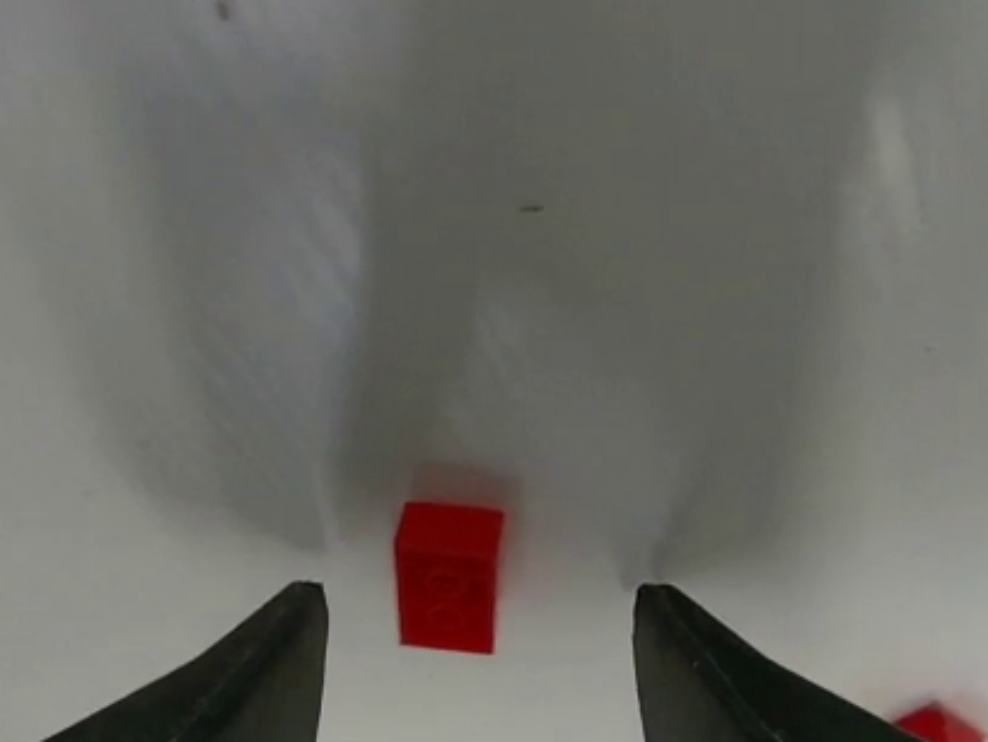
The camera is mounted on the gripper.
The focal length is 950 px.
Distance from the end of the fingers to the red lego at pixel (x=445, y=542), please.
It's 1.3 cm.
